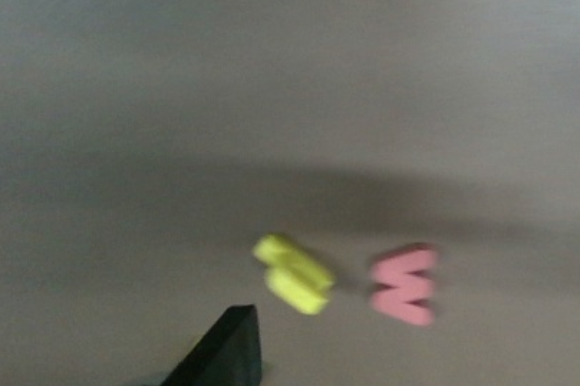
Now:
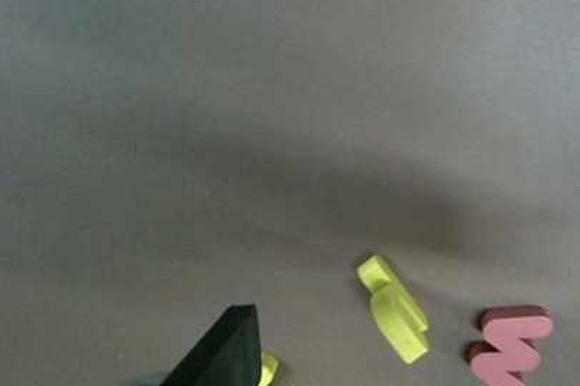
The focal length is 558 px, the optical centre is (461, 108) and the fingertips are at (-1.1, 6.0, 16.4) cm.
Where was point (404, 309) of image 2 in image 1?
[302, 271]
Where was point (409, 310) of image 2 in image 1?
[309, 272]
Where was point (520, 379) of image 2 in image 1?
[420, 306]
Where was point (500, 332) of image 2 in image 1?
[389, 271]
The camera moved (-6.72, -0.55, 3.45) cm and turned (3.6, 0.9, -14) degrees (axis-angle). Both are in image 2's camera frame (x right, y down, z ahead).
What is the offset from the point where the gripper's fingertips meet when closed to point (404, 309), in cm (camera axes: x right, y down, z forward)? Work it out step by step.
In image 1: (302, 271)
Lens distortion: small
Without the rotation = (302, 271) rotated by (-3.6, -0.9, 14) degrees = (250, 265)
Disparity in x = 250 - 404 = -154 px
Pixels from centre = 250 - 461 = -211 px
Depth = (focal length × move right - pixels from centre × move ahead) / disparity = (558 × (-6.72) - (-211) × 3.45) / (-154) = (-3749.76 - (-727.95)) / (-154) = -3021.81 / (-154) = 19.6 cm
Right of the camera = (x - centre x) × depth / focal length = (404 - 461) × 19.6 / 558 = -2.0 cm
Down from the camera = (y - centre y) × depth / focal length = (309 - 108) × 19.6 / 558 = 7.1 cm
From the fingertips = (right, down, depth) - fingertips = (-2.0, 7.1, 19.6) - (-1.1, 6.0, 16.4) = (-0.9, 1.1, 3.2) cm
Would the fingertips close on that exact spot? no
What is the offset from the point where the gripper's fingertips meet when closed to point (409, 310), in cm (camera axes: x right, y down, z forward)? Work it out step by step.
In image 1: (309, 272)
Lens distortion: small
Without the rotation = (309, 272) rotated by (-3.6, -0.9, 14) degrees = (256, 267)
Disparity in x = 256 - 409 = -153 px
Pixels from centre = 256 - 461 = -205 px
Depth = (focal length × move right - pixels from centre × move ahead) / disparity = (558 × (-6.72) - (-205) × 3.45) / (-153) = (-3749.76 - (-707.25)) / (-153) = -3042.51 / (-153) = 19.9 cm
Right of the camera = (x - centre x) × depth / focal length = (409 - 461) × 19.9 / 558 = -1.9 cm
Down from the camera = (y - centre y) × depth / focal length = (310 - 108) × 19.9 / 558 = 7.2 cm
From the fingertips = (right, down, depth) - fingertips = (-1.9, 7.2, 19.9) - (-1.1, 6.0, 16.4) = (-0.8, 1.2, 3.5) cm
Would the fingertips close on that exact spot? no
